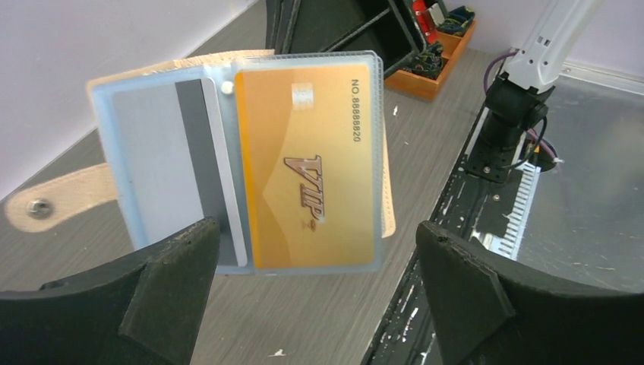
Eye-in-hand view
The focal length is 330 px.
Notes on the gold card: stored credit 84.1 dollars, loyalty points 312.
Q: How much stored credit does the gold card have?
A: The gold card has 84.1 dollars of stored credit.
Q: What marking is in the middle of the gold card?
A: It has the letters VIP in a dark, stylised script, turned sideways.
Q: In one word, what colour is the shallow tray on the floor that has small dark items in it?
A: Orange
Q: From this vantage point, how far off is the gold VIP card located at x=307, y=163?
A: 13.6 centimeters
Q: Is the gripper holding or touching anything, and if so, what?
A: It looks like the gripper has hold of a clear plastic card holder with cards in it, though the contact itself is hard to see.
